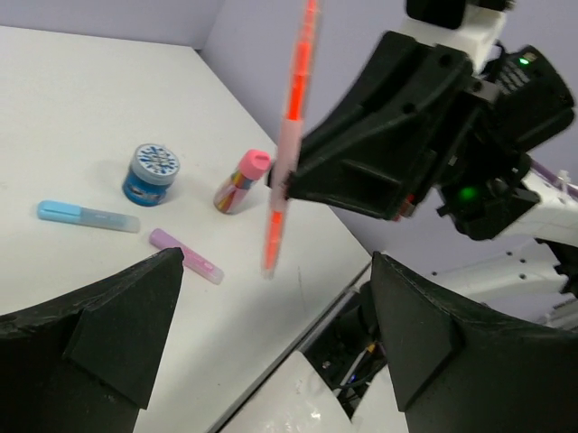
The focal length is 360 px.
Looking at the gripper, is the purple marker at x=159, y=238 off to its left or its right? -> Left.
Give me the fingertip distance to the orange pen at x=292, y=124. A rough figure will do. -> 58 mm.
Which way should the end effector shift to line up with the pink-capped bottle at x=254, y=166, left or right? -> Left.
If the gripper moves 500 mm in the direction it points, is it still short of the blue marker at x=51, y=211, or not? Return a boolean. -> False
I need to line up with the blue marker at x=51, y=211. How far sideways? A rough figure will do. -> Left 285 mm.
How far past the fingertips, in the pointing direction, is the pink-capped bottle at x=254, y=166? A rough figure will do. -> 321 mm.
